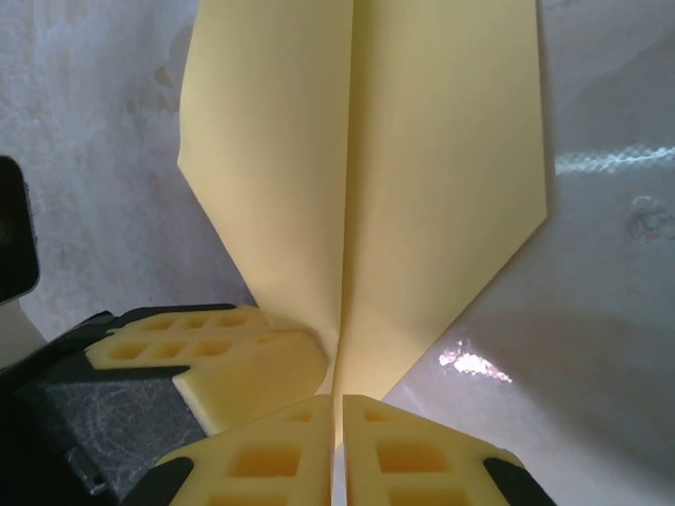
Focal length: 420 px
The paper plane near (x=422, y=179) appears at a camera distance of 10.0 centimetres.
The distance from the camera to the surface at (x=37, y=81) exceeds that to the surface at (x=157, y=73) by 10.7 centimetres.
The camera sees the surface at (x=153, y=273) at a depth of 22.1 centimetres.
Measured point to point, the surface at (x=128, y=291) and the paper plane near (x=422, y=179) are 21.6 centimetres apart.
